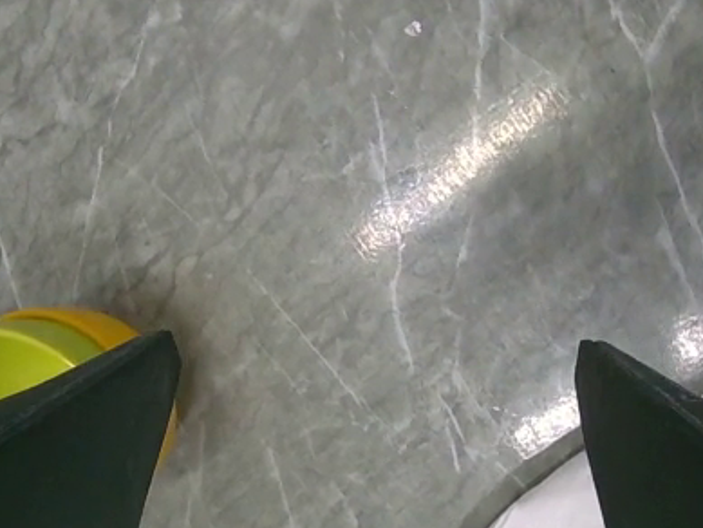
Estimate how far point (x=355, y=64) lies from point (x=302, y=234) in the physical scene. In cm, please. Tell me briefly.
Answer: Roughly 8.5 cm.
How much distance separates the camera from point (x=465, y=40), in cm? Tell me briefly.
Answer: Close to 30.8 cm.
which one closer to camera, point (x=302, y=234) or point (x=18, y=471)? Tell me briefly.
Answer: Point (x=18, y=471) is the nearer one.
